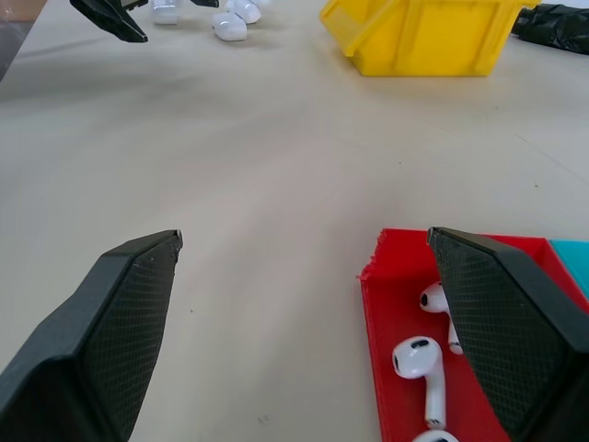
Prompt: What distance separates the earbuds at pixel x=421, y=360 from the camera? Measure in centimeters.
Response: The earbuds at pixel x=421, y=360 is at a depth of 13.9 centimeters.

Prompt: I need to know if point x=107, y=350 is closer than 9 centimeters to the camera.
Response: yep

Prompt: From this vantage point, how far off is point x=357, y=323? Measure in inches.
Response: Along the camera's viewing axis, point x=357, y=323 is 6.4 inches out.

